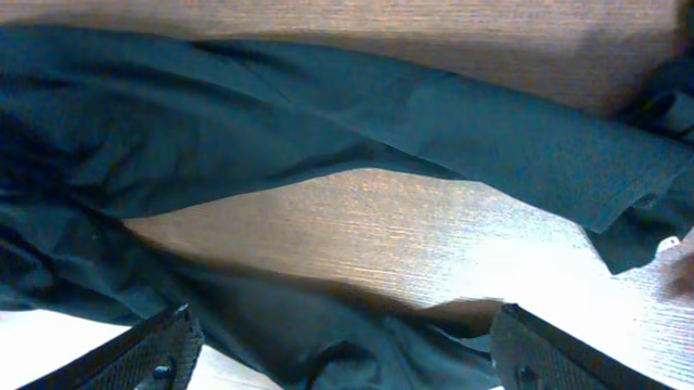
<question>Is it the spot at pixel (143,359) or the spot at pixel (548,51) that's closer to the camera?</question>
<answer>spot at pixel (143,359)</answer>
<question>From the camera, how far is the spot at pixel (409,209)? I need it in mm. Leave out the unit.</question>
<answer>267</answer>
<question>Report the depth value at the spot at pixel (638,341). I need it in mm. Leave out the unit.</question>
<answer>253</answer>
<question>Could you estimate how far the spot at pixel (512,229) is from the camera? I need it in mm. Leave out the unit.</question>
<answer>254</answer>
